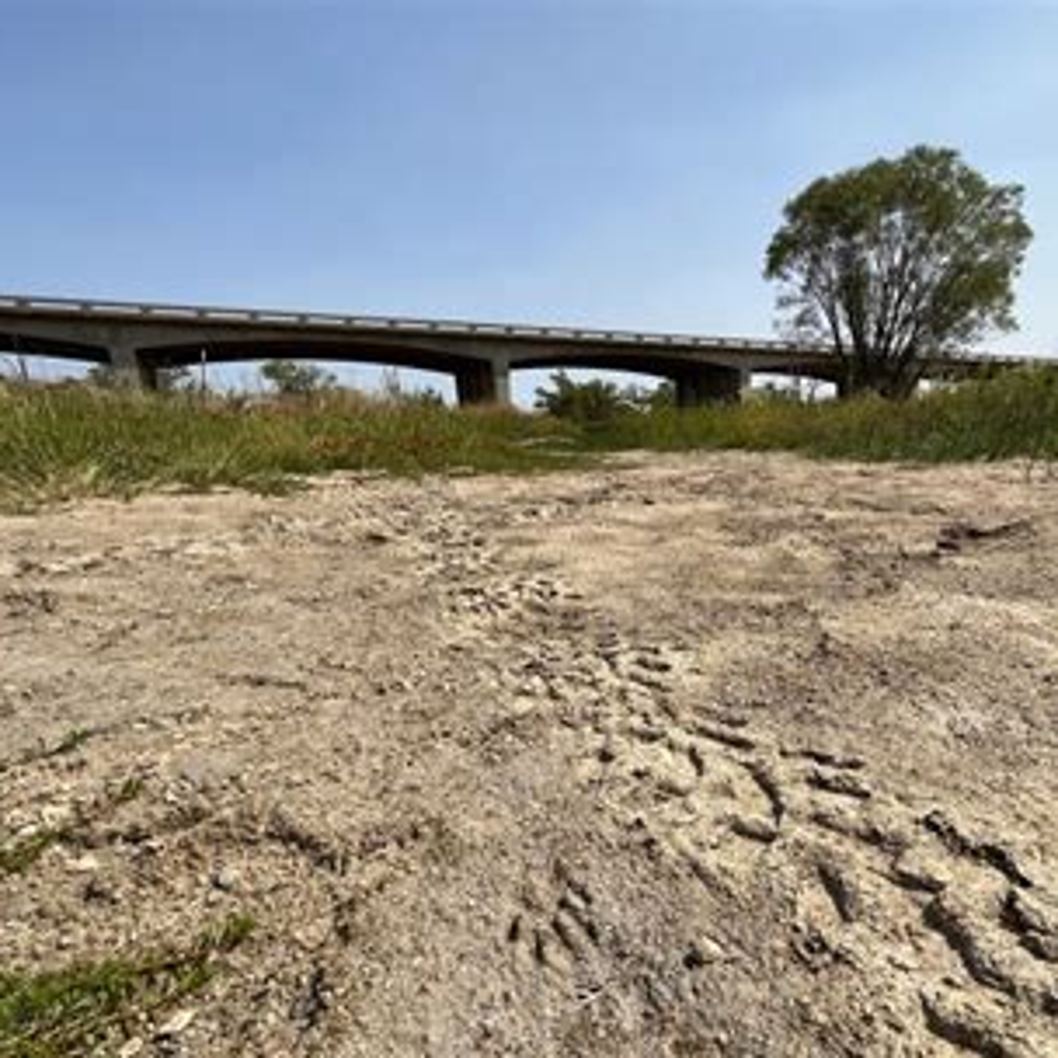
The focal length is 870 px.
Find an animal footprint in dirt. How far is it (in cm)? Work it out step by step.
Position in the image: (558, 930)
Endpoints: (523, 958), (589, 896)
Apparent span = √((589 − 523)² + (958 − 896)²) = 91 px
Actual span ≈ 6.5 cm
Distance = focal length × actual span ÷ apparent span = 870 × 6.5 ÷ 91 = 62.1 cm
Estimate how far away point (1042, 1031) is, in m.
0.535
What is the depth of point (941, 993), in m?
0.560
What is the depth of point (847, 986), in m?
0.568
